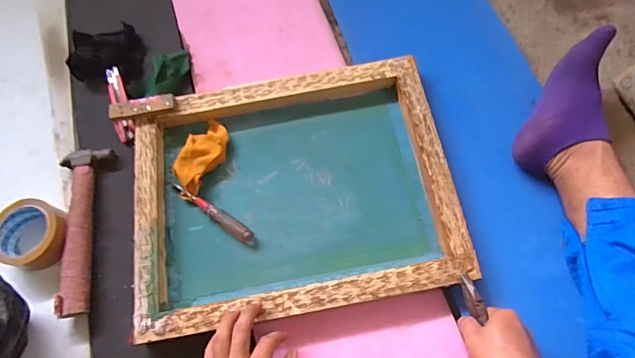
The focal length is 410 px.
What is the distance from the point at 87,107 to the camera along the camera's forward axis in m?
0.693

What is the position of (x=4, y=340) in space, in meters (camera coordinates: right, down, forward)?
(-0.376, 0.194, 0.494)

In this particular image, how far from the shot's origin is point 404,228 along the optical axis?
62.1 cm

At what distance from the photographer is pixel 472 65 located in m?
0.683

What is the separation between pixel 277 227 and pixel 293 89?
223 millimetres

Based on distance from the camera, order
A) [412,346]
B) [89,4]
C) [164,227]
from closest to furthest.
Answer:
1. [412,346]
2. [164,227]
3. [89,4]

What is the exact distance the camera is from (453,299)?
0.571 metres

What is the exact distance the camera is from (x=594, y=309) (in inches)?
19.29

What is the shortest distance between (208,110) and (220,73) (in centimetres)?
9.8

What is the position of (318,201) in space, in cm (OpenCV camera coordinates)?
(0.2, 3.5, 63.7)

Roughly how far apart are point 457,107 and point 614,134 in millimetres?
265

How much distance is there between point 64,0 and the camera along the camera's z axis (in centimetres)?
77.2

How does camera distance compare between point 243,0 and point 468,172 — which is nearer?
point 468,172

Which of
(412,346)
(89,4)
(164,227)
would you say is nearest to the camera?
(412,346)

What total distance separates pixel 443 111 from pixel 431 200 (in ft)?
0.537

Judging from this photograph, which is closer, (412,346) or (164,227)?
(412,346)

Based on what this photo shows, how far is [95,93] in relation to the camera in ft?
2.298

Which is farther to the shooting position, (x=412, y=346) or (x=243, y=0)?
(x=243, y=0)

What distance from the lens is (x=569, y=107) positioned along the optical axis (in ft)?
1.934

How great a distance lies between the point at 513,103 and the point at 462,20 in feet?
0.565

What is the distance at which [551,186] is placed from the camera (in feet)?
1.976

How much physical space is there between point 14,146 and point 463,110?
72.4 cm

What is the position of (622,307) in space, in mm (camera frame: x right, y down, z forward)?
(342, 144, 464)
